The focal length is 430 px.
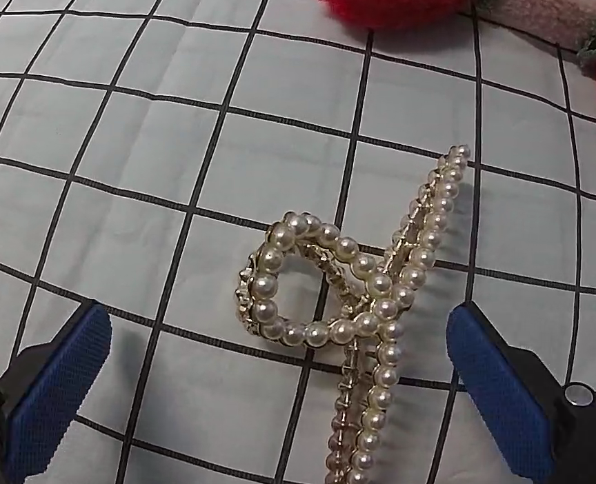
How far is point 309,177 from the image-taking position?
0.140 m

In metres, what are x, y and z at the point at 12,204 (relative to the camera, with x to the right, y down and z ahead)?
(-0.106, -0.011, 0.132)

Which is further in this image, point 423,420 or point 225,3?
point 225,3

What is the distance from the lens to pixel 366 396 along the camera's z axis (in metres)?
0.102

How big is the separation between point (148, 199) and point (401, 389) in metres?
0.102

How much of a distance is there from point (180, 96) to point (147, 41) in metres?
0.034

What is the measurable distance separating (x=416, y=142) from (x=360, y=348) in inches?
3.02

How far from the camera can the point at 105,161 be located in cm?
13.7

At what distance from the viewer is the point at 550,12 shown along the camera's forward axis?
5.48 inches

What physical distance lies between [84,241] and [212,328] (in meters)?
0.052

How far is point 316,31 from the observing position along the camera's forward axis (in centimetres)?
15.6

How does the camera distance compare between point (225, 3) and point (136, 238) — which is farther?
point (225, 3)

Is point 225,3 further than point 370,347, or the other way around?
point 225,3

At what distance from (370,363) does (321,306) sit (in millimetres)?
28

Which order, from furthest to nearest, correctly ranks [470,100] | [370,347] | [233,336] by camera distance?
[470,100]
[233,336]
[370,347]

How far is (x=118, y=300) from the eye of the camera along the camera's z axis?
0.414 feet

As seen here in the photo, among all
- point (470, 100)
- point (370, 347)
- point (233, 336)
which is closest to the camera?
point (370, 347)

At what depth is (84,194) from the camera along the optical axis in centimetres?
13.4

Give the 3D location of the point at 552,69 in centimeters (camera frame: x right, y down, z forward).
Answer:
(11.9, -7.5, 15.8)

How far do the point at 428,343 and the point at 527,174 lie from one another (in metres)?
0.074

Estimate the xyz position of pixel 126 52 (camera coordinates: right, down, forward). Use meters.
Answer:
(-0.070, -0.076, 0.150)

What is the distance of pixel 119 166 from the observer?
0.451 feet

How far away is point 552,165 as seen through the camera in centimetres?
14.5
